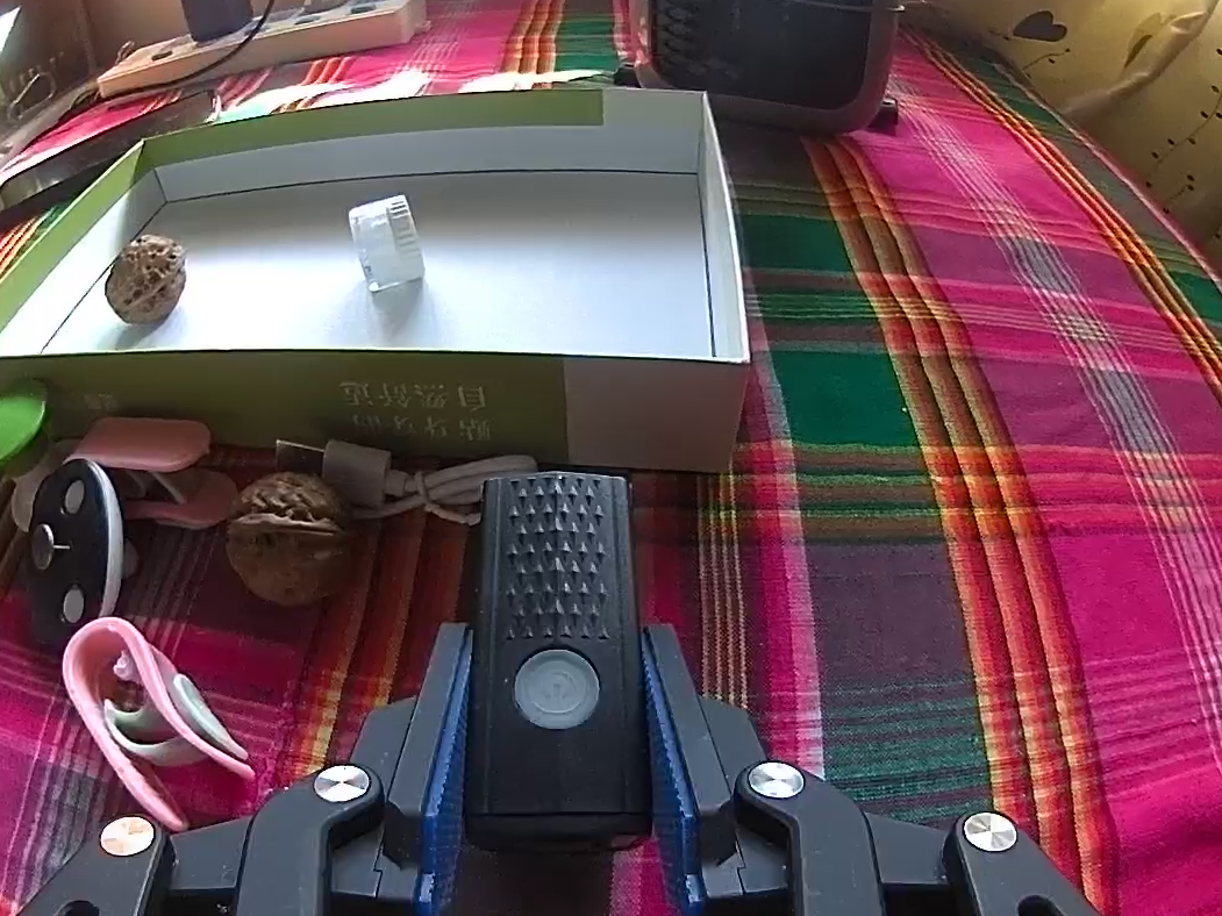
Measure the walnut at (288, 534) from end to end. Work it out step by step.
Actual span ≈ 2.8 cm
Edges: (288, 472), (288, 606)
Apparent span = 606 - 472 = 134 px
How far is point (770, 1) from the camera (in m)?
0.236
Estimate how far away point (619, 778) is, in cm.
9.4
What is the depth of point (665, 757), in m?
0.083
